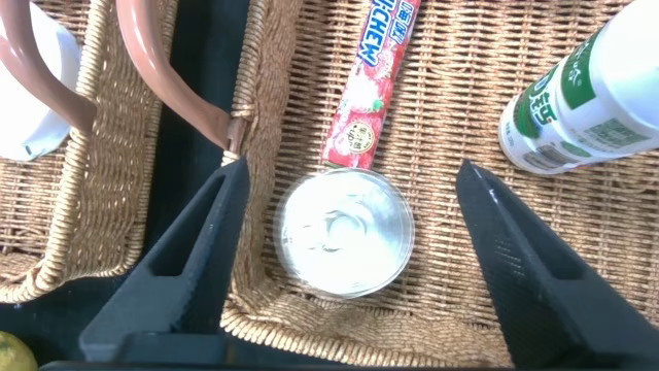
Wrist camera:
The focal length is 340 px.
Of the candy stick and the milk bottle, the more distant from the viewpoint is the candy stick.
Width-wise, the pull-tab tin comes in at 72 mm.
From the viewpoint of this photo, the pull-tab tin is 177 mm away.
